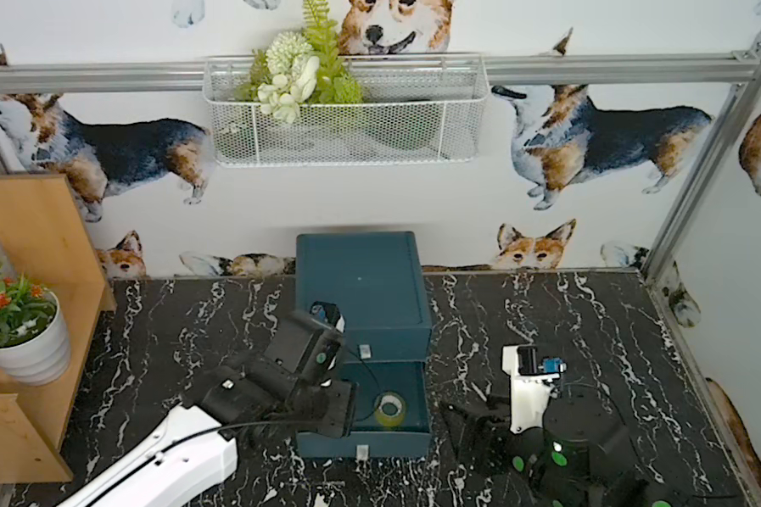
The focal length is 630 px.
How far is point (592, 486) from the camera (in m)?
0.560
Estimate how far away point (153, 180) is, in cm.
110.2
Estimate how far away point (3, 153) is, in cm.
104.9
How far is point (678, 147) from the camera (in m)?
1.074
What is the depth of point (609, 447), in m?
0.540
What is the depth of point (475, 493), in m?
0.953
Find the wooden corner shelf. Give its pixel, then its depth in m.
(10, 430), 0.839 m
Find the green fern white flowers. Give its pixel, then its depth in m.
(294, 69), 0.806 m
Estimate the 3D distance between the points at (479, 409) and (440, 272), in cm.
65.1
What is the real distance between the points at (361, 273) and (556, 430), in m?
0.436
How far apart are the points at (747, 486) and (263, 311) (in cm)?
85.8
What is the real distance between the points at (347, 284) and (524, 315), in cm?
43.1
